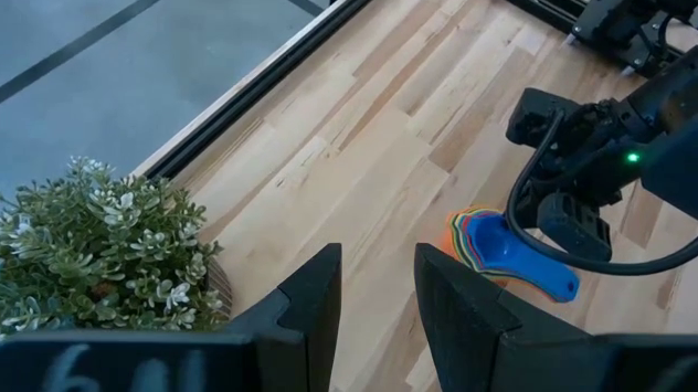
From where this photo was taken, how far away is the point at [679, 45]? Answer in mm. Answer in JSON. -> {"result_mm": 633}
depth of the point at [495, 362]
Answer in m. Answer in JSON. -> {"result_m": 0.060}
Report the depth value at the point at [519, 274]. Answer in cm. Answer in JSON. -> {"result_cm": 36.6}
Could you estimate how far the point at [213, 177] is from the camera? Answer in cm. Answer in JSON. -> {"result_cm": 45.4}
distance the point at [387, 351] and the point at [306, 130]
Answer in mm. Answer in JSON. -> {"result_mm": 298}
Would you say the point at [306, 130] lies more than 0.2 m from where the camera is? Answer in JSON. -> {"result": true}
